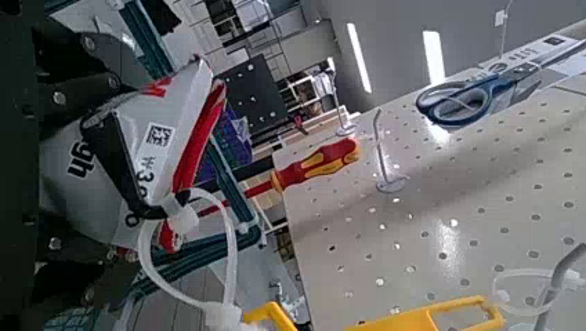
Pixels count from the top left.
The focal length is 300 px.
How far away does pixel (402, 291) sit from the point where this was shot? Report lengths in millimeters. 247 mm from the camera.
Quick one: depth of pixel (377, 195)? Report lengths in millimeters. 353 mm, roughly.
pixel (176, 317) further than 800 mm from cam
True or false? false
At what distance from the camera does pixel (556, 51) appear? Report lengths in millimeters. I'd estimate 304 mm.
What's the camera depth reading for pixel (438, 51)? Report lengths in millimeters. That's 2992 mm.
